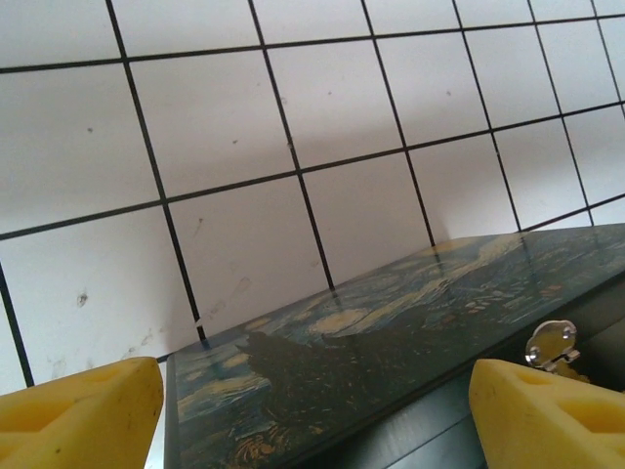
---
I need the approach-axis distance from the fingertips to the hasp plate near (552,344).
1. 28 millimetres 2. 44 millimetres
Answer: 1.
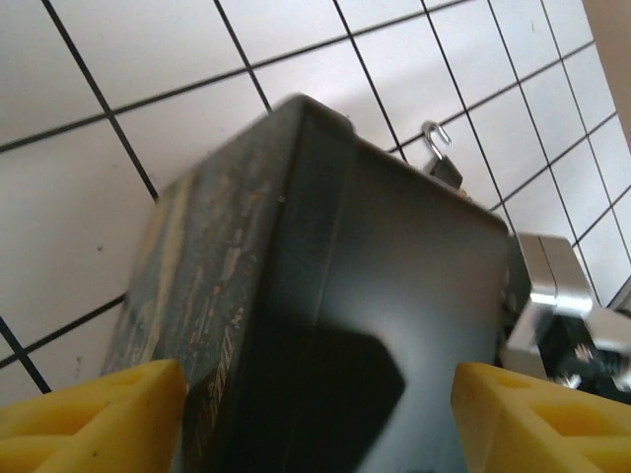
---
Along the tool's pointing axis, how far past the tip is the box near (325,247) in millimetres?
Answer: 10 millimetres
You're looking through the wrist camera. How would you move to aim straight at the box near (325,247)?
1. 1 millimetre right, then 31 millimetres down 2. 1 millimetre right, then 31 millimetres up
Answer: 2.
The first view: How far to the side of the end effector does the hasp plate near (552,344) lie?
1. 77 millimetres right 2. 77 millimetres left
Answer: 1.
